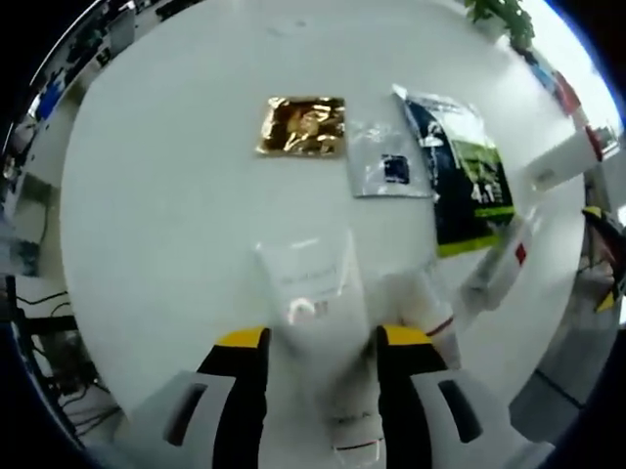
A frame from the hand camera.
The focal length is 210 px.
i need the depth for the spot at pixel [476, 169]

14.4 cm

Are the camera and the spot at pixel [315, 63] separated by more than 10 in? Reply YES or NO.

NO

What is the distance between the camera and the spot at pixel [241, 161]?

14.3 cm

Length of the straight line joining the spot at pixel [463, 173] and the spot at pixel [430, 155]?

3.5 cm

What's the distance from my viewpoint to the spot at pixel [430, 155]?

14.3 cm

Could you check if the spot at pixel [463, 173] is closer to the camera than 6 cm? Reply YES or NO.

NO

